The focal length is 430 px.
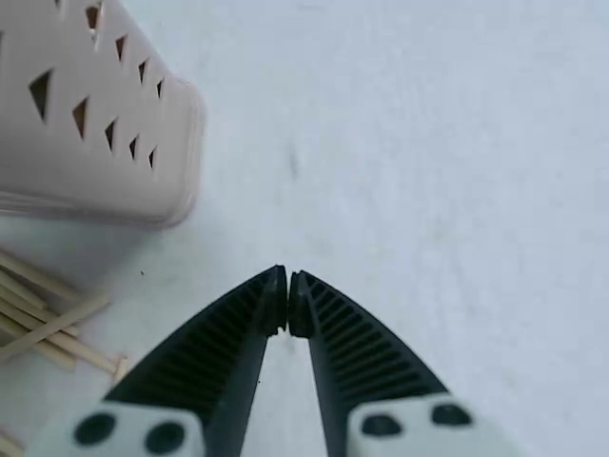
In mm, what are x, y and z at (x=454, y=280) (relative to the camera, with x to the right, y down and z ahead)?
(68, 25, 207)

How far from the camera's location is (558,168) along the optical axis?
21.1cm

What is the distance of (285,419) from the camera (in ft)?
0.669

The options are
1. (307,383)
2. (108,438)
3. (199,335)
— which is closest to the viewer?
(108,438)

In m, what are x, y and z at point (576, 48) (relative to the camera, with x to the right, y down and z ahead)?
(0.132, -0.091, 0.216)

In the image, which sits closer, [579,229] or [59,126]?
[59,126]

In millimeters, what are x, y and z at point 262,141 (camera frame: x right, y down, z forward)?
(-26, -44, 217)

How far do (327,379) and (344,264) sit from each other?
12.0 cm

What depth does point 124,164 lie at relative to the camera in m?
0.147

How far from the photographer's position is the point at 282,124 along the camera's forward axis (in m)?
0.218

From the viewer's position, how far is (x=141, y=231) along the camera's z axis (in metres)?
0.215

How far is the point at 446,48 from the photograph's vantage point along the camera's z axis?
219 millimetres

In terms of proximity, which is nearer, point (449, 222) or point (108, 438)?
point (108, 438)

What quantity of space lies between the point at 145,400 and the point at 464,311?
6.37 inches

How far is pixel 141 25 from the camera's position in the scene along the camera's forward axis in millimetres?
227

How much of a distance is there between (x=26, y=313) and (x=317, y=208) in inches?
5.97

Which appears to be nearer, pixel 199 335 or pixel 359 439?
pixel 359 439

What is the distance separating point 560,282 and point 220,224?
0.547 ft

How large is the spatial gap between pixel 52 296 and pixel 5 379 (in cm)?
4.6

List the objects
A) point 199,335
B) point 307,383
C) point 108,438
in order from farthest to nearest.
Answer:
point 307,383 > point 199,335 > point 108,438

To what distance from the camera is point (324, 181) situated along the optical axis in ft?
0.703

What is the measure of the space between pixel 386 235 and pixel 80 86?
0.143 meters

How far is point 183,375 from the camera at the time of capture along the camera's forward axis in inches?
3.50
